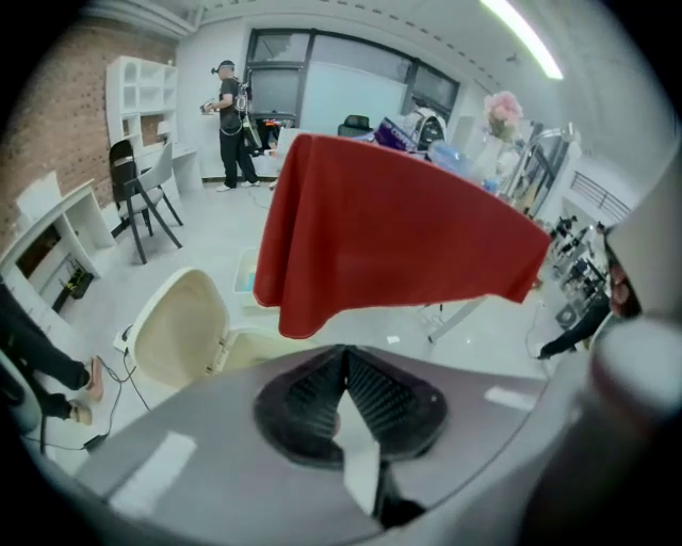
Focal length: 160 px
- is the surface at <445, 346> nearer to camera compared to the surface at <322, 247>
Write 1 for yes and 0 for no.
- 0
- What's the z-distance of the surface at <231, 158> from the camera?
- Around 1758 mm.
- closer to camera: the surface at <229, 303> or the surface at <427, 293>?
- The surface at <427, 293>.
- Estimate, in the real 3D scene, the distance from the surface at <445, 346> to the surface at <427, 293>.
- Around 768 mm.
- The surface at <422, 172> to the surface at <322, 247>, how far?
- Around 172 mm.
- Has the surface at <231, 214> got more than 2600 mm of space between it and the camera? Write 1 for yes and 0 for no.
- 0
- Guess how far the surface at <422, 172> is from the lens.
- Around 181 mm.
